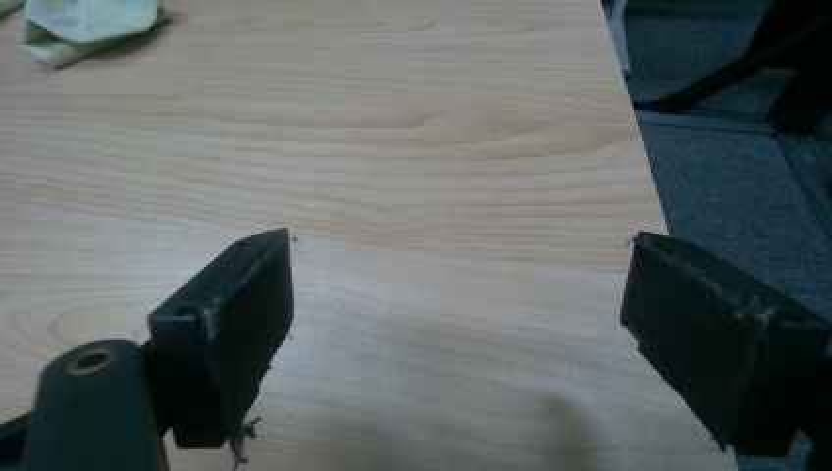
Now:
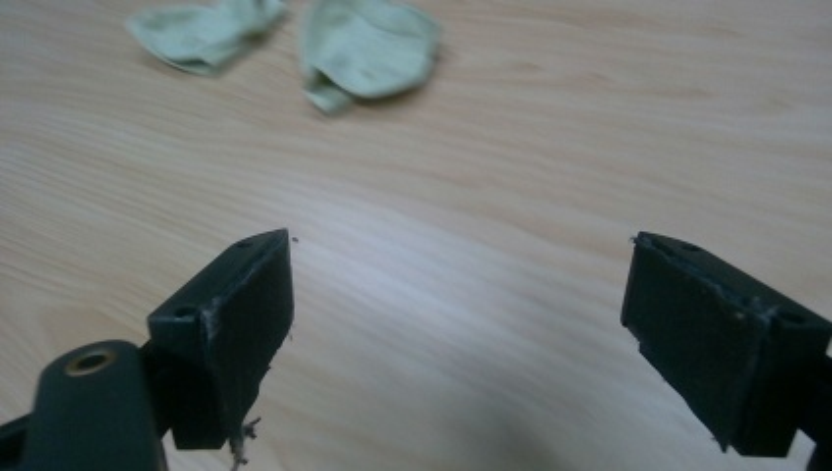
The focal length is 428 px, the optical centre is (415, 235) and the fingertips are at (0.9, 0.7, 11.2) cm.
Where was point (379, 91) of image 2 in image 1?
[101, 37]
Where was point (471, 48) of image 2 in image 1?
[204, 12]
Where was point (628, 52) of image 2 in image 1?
[333, 4]
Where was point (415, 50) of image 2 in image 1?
[141, 8]
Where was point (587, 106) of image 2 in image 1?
[292, 40]
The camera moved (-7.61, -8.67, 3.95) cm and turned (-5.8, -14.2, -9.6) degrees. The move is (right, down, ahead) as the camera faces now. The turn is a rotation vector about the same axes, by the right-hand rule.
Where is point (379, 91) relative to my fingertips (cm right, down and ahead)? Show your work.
Match in image 1: (101, 37)
Lens distortion: small
Corrected for the turn = (101, 37) rotated by (5.8, 14.2, 9.6) degrees = (265, -27)
Shift in y = -27 - 91 = -118 px
Pixels from centre = -27 - 235 = -262 px
Depth = (focal length × move down - pixels from centre × move ahead) / shift = (428 × (-8.67) - (-262) × 3.95) / (-118) = (-3710.76 - (-1034.9)) / (-118) = -2675.86 / (-118) = 22.7 cm
Right of the camera = (x - centre x) × depth / focal length = (379 - 415) × 22.7 / 428 = -1.9 cm
Down from the camera = (y - centre y) × depth / focal length = (91 - 235) × 22.7 / 428 = -7.6 cm
From the fingertips = (right, down, depth) - fingertips = (-1.9, -7.6, 22.7) - (0.9, 0.7, 11.2) = (-2.8, -8.3, 11.5) cm
Would closing now pinch that exact spot? no
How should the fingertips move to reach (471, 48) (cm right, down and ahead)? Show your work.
Match in image 1: (204, 12)
Lens distortion: small
Corrected for the turn = (204, 12) rotated by (5.8, 14.2, 9.6) degrees = (356, -50)
Shift in x = 356 - 471 = -115 px
Pixels from centre = 356 - 415 = -59 px
Depth = (focal length × move right - pixels from centre × move ahead) / shift = (428 × (-7.61) - (-59) × 3.95) / (-115) = (-3257.08 - (-233.05)) / (-115) = -3024.03 / (-115) = 26.3 cm
Right of the camera = (x - centre x) × depth / focal length = (471 - 415) × 26.3 / 428 = 3.4 cm
Down from the camera = (y - centre y) × depth / focal length = (48 - 235) × 26.3 / 428 = -11.5 cm
From the fingertips = (right, down, depth) - fingertips = (3.4, -11.5, 26.3) - (0.9, 0.7, 11.2) = (2.5, -12.2, 15.1) cm
Would closing now pinch that exact spot? no
